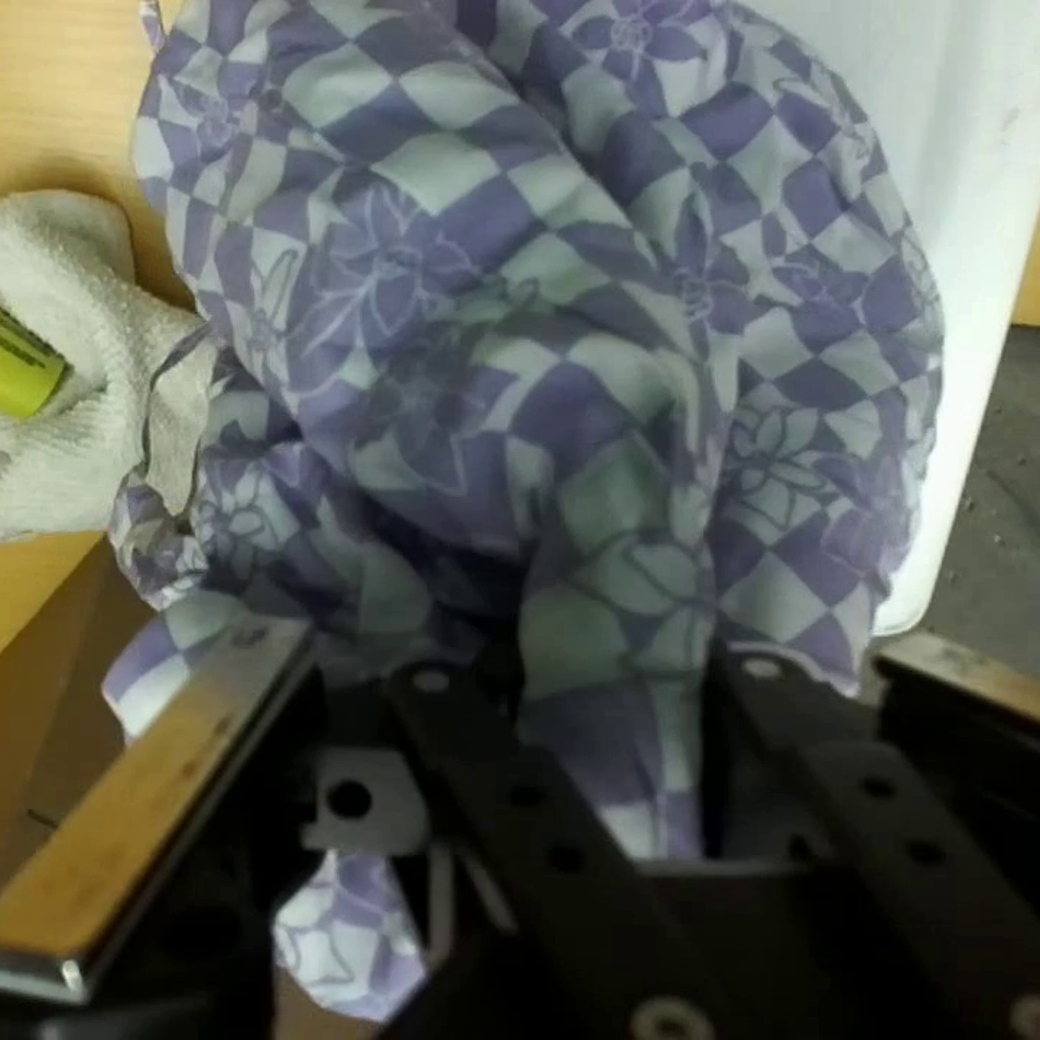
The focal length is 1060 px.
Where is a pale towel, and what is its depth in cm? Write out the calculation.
Location: (25, 474)
Edge pixels: (57, 532), (73, 193)
Size in the image = sqrt((73 - 57)^2 + (532 - 193)^2) = 339 px
True size: about 15.9 cm
Depth = focal length * true size / size in the image = 1060 * 15.9 / 339 = 49.7 cm
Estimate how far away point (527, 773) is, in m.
0.102
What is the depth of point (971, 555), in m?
0.457
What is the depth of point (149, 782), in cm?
10.3
